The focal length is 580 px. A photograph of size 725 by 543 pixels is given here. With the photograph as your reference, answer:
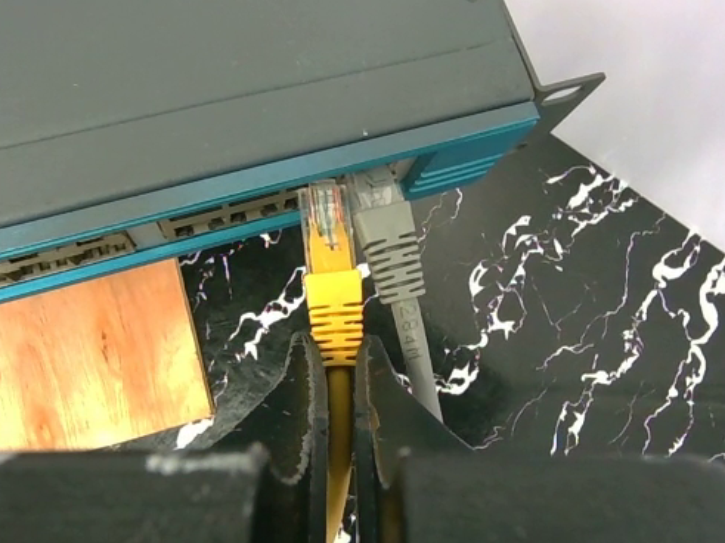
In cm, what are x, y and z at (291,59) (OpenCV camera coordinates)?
(-1.5, -4.6, 12.4)

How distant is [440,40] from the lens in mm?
132

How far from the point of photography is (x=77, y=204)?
11.0 cm

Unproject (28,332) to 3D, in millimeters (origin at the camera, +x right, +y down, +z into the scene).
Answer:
(-226, 41, 384)

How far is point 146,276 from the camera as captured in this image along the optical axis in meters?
0.40

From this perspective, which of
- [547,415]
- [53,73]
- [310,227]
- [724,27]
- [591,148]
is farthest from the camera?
[591,148]

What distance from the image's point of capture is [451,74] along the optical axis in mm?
131

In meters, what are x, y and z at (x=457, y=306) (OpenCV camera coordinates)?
(0.070, 0.026, 0.430)

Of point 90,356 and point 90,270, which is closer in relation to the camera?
point 90,270

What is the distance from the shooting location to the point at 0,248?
106 mm

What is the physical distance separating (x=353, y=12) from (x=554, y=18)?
0.957ft

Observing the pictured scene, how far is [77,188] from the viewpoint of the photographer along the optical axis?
110mm

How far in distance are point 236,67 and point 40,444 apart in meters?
0.35

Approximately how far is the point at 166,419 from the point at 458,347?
0.21 m

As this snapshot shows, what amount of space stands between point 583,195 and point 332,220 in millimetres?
371

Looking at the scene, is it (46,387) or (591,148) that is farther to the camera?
(591,148)

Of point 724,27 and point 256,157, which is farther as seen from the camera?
point 724,27

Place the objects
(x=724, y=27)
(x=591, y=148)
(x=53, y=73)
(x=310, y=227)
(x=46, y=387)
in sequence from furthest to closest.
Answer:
(x=591, y=148)
(x=46, y=387)
(x=724, y=27)
(x=310, y=227)
(x=53, y=73)

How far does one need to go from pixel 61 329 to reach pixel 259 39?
1.091 ft

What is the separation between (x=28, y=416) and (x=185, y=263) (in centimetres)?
14.4

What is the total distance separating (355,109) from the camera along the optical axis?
0.408 ft

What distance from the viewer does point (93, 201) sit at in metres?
0.11

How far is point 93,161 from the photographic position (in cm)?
11.2
